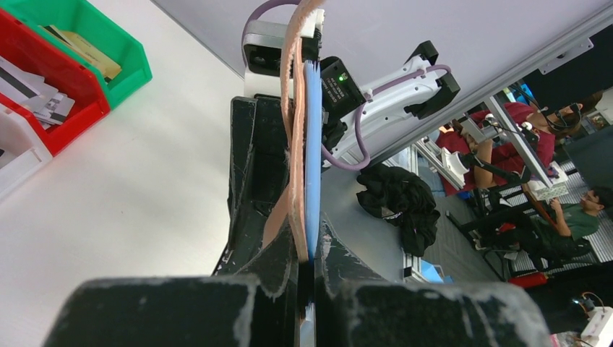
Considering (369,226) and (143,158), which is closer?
(143,158)

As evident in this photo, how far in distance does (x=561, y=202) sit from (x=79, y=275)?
158.21 inches

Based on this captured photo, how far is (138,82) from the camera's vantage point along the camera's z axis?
0.567 meters

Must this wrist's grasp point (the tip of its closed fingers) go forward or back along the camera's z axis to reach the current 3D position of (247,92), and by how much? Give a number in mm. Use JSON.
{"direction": "forward", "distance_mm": 125}

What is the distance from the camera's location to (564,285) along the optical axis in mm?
3101

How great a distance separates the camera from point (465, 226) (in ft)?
11.645

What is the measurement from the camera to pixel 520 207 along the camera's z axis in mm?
3286

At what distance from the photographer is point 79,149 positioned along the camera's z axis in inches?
18.66

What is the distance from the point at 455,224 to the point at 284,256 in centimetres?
384.1

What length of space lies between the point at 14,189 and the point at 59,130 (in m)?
0.093

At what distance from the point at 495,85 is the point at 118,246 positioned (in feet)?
2.812

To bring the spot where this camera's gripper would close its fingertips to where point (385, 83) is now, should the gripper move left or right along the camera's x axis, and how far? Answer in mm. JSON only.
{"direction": "right", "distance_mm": 110}

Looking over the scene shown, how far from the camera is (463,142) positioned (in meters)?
1.601

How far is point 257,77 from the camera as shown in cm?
26.7

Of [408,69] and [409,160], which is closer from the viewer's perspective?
[408,69]

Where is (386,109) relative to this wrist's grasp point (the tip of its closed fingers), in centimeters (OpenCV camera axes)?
(11.4, -11.6, 31.8)

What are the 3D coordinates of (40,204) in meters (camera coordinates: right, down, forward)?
(-0.361, 0.040, 0.412)

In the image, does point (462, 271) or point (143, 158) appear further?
point (462, 271)

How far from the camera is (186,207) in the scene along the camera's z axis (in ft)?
1.800

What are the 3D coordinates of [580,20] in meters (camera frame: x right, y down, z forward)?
(0.565, -0.323, 0.651)

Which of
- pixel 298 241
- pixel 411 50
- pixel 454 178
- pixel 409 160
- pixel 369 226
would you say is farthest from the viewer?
pixel 454 178

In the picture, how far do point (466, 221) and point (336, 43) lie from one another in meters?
3.618

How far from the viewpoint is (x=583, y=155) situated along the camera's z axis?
3.099 m

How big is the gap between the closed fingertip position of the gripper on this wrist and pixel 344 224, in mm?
685

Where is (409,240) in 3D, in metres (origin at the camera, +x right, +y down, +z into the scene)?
(0.299, 0.201, 0.953)

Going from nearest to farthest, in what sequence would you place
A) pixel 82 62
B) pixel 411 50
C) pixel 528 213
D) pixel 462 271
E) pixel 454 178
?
pixel 82 62
pixel 411 50
pixel 454 178
pixel 462 271
pixel 528 213

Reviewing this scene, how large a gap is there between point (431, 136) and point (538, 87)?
0.824m
